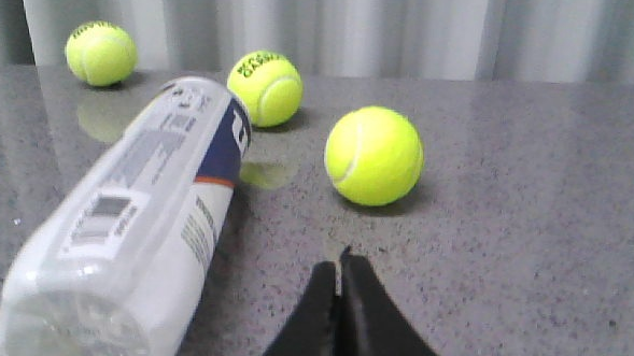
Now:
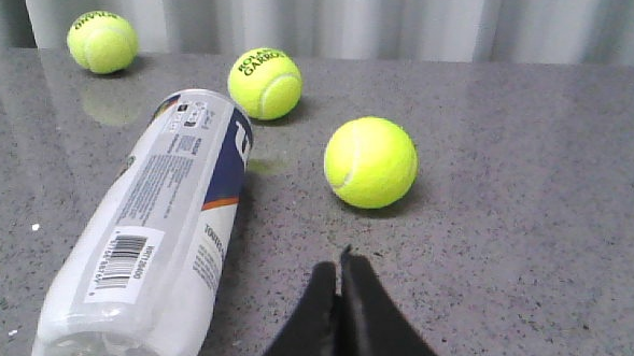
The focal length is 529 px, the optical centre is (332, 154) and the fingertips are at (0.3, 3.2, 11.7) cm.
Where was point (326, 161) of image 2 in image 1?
[327, 157]
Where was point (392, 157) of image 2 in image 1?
[396, 145]
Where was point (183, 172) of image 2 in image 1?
[175, 145]
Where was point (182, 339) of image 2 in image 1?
[165, 309]
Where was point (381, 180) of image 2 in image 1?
[385, 169]
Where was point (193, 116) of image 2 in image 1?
[188, 100]
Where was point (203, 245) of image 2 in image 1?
[194, 216]
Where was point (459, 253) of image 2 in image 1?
[469, 250]
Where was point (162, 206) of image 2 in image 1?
[150, 173]
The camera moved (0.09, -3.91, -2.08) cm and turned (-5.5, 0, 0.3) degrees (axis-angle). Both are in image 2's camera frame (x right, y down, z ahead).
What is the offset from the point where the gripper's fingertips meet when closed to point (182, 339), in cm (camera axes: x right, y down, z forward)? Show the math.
Same point in image 1: (165, 309)
Lens distortion: small
Without the rotation = (165, 309) rotated by (5.5, 0, -0.3) degrees = (170, 256)
Parallax in y = 256 - 339 = -83 px
Pixels from centre = 256 - 154 = 102 px
Depth = (focal length * move down - pixels from centre * move ahead) / parallax = (529 * (-3.91) - 102 * (-2.08)) / (-83) = (-2068.39 - (-212.16)) / (-83) = -1856.23 / (-83) = 22.4 cm
Right of the camera = (x - centre x) * depth / focal length = (182 - 332) * 22.4 / 529 = -6.4 cm
Down from the camera = (y - centre y) * depth / focal length = (339 - 154) * 22.4 / 529 = 7.8 cm
From the fingertips = (right, down, depth) - fingertips = (-6.4, 7.8, 22.4) - (0.3, 3.2, 11.7) = (-6.7, 4.6, 10.7) cm
If I closed now, would that point be between the fingertips? no
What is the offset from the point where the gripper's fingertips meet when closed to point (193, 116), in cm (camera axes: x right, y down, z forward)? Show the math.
Same point in image 1: (188, 100)
Lens distortion: small
Without the rotation = (188, 100) rotated by (5.5, 0, -0.3) degrees = (185, 49)
Parallax in y = 49 - 116 = -67 px
Pixels from centre = 49 - 154 = -105 px
Depth = (focal length * move down - pixels from centre * move ahead) / parallax = (529 * (-3.91) - (-105) * (-2.08)) / (-67) = (-2068.39 - 218.4) / (-67) = -2286.79 / (-67) = 34.1 cm
Right of the camera = (x - centre x) * depth / focal length = (193 - 332) * 34.1 / 529 = -9.0 cm
Down from the camera = (y - centre y) * depth / focal length = (116 - 154) * 34.1 / 529 = -2.4 cm
From the fingertips = (right, down, depth) - fingertips = (-9.0, -2.4, 34.1) - (0.3, 3.2, 11.7) = (-9.3, -5.6, 22.4) cm
If I closed now, would that point be between the fingertips? no
